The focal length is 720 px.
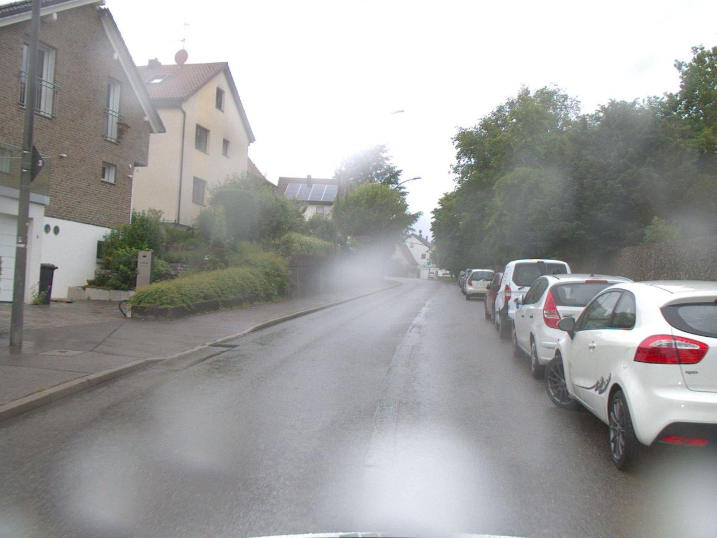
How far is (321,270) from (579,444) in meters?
33.3

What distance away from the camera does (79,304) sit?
21.8 meters

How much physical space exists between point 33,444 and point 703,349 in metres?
5.46

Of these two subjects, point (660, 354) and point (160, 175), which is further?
point (160, 175)

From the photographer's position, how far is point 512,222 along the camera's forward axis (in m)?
40.4

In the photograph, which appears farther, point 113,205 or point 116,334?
point 113,205

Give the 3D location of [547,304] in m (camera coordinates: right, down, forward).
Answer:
(2.71, 0.48, 10.37)

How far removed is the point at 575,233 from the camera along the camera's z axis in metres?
24.0

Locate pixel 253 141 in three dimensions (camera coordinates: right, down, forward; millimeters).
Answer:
(-6727, -7784, 46384)

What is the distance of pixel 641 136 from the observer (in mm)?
23822

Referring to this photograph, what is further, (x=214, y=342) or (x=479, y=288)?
(x=479, y=288)

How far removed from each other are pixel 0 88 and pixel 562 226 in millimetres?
18284

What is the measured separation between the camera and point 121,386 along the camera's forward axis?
939cm

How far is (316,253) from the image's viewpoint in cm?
3774

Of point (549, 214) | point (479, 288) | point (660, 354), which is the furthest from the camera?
point (479, 288)

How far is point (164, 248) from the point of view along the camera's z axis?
27172 mm

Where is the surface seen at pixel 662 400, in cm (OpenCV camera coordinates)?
(226, 93, 538)

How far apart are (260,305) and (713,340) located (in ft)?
68.8

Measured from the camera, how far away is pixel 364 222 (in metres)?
75.5

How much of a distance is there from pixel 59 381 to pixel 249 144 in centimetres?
3919

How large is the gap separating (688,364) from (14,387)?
274 inches

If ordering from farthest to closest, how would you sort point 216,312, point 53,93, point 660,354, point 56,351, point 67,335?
point 53,93 → point 216,312 → point 67,335 → point 56,351 → point 660,354

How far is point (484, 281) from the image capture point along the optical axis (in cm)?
3801
